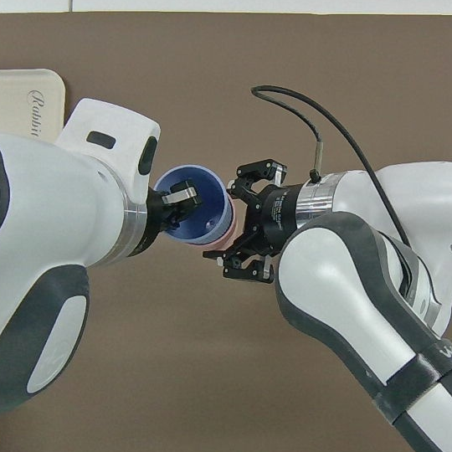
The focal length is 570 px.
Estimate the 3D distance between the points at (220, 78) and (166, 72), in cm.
8.4
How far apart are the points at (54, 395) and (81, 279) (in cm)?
53.5
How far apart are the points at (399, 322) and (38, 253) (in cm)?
23.1
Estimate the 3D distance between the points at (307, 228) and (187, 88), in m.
0.535
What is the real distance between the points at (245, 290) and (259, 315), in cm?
4.3
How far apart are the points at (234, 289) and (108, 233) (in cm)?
45.0
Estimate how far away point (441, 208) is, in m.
0.479
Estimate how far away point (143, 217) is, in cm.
46.0
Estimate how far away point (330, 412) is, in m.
0.837
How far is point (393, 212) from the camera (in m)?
0.502
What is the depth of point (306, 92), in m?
0.871
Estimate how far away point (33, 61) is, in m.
0.887
